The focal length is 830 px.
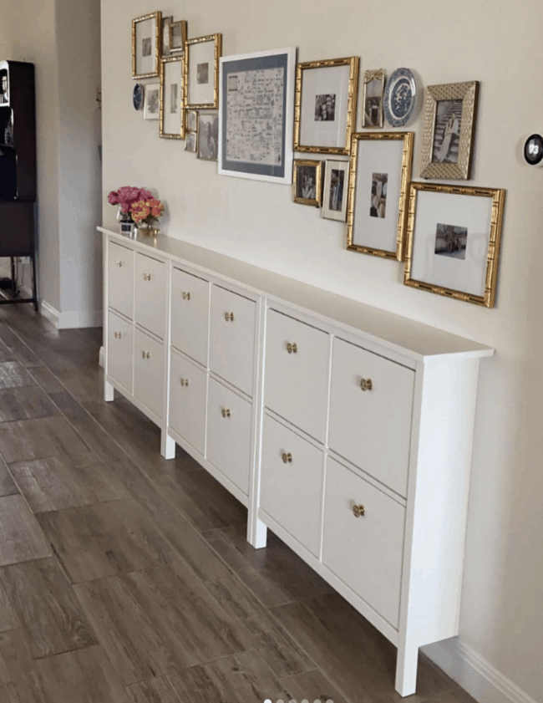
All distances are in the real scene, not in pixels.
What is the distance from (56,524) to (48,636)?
0.74m

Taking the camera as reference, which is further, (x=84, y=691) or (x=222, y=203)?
(x=222, y=203)

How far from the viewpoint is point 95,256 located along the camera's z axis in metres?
6.24

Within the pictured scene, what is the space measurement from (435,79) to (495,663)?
1.57 meters

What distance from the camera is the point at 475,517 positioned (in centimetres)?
220

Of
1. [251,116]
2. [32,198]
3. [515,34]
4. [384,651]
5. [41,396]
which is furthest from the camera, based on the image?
[32,198]

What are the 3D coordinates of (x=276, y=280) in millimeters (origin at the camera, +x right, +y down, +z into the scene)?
(20, -258, 3006)

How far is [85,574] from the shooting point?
2721 millimetres

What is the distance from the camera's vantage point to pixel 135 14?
4.29 metres

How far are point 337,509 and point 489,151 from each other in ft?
3.51

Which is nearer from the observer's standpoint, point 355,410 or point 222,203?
point 355,410

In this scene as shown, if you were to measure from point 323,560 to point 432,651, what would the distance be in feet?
1.30

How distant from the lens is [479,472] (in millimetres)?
2174

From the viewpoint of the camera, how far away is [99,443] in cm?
390

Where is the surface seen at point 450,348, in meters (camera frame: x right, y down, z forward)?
(0.45, -0.01, 2.09)

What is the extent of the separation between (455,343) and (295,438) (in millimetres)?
677

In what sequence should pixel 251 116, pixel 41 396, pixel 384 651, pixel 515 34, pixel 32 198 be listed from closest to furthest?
pixel 515 34 → pixel 384 651 → pixel 251 116 → pixel 41 396 → pixel 32 198

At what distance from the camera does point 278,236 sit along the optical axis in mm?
3164

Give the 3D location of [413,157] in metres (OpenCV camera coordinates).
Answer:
(0.41, -0.55, 2.37)

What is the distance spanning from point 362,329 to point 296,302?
41 centimetres

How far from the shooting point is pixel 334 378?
237cm

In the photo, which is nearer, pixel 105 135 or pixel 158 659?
pixel 158 659

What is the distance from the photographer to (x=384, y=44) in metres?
2.46
